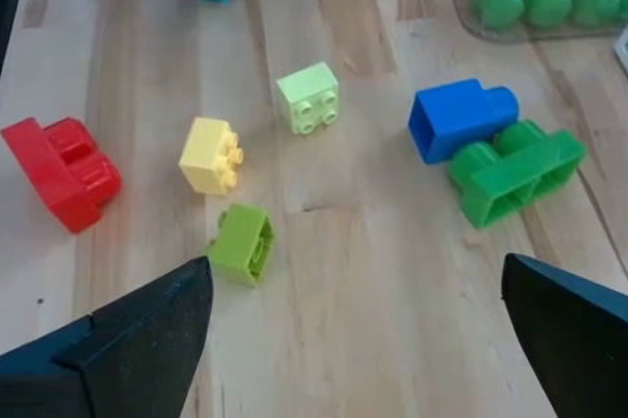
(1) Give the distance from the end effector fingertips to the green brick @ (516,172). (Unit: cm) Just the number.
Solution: 14.5
